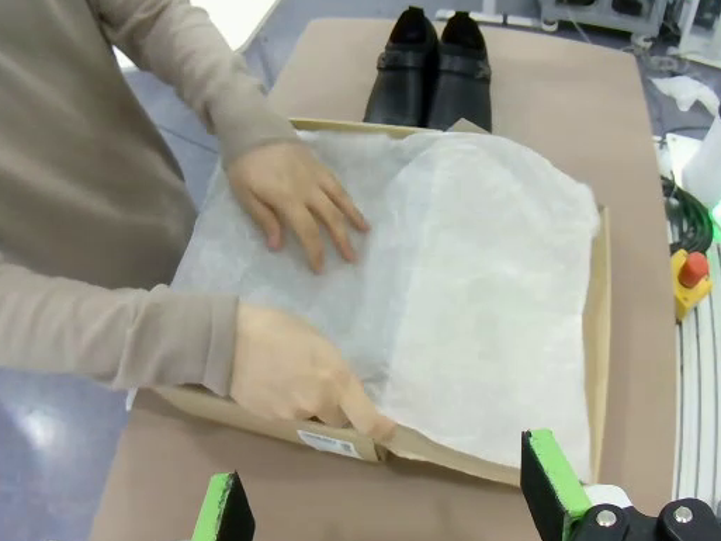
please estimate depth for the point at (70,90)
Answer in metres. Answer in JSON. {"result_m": 0.457}
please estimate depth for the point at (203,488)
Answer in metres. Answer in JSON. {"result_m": 0.483}
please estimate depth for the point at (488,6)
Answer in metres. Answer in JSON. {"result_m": 2.139}
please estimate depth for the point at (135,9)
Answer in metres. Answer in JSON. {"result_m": 0.493}
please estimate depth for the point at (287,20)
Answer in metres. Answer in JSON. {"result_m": 2.400}
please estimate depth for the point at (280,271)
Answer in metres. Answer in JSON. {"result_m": 0.485}
